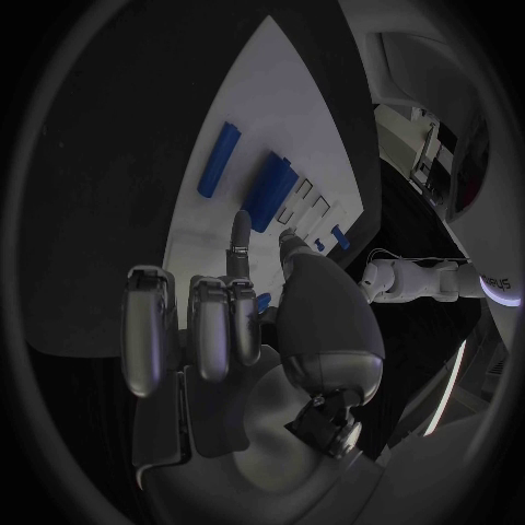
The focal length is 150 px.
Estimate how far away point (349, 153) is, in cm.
17.5
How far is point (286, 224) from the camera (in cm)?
19.4
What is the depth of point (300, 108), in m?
0.11
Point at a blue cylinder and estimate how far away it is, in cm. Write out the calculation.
Pixel: (229, 137)
Endpoints: (202, 194), (234, 125)
Span in the image = √((234 - 202)² + (194 - 125)²) = 76 px
Real span ≈ 4.8 cm
Distance = focal length × real span / span in the image = 150 × 4.8 / 76 = 9.5 cm
